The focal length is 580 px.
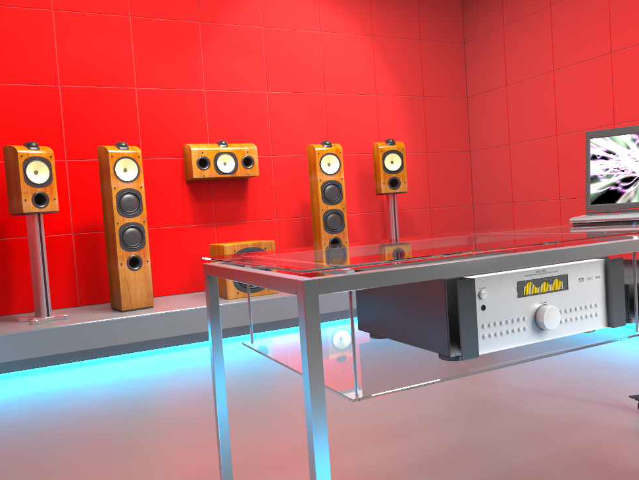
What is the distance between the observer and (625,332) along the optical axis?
1.23 metres

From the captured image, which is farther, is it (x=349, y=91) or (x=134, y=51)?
(x=349, y=91)

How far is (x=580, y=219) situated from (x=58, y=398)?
7.72ft

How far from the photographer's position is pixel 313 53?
15.6ft

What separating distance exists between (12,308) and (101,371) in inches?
42.8

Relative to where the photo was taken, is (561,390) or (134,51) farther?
(134,51)

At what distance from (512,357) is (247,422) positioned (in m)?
1.38

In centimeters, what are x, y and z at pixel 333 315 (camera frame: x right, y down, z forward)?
(10, 54, 419)

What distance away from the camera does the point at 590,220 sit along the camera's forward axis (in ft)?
5.26

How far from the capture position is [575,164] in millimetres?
4456

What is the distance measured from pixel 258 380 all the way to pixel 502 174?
328 cm

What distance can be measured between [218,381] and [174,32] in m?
3.54

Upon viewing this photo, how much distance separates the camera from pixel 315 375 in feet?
2.84

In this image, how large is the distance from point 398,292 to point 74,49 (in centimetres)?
359

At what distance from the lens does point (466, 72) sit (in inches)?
214

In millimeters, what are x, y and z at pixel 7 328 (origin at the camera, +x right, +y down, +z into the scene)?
(-1757, 497, 3264)

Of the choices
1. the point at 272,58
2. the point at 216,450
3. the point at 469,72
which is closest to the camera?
the point at 216,450

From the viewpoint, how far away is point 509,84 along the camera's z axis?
4.98 metres

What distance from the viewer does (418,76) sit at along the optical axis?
521 centimetres

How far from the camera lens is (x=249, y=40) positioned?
4503mm

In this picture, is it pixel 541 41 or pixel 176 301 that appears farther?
pixel 541 41

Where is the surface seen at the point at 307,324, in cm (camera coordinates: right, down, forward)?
(-2, 12, 86)

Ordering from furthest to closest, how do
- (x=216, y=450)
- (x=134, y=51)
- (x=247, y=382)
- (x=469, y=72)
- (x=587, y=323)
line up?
(x=469, y=72)
(x=134, y=51)
(x=247, y=382)
(x=216, y=450)
(x=587, y=323)
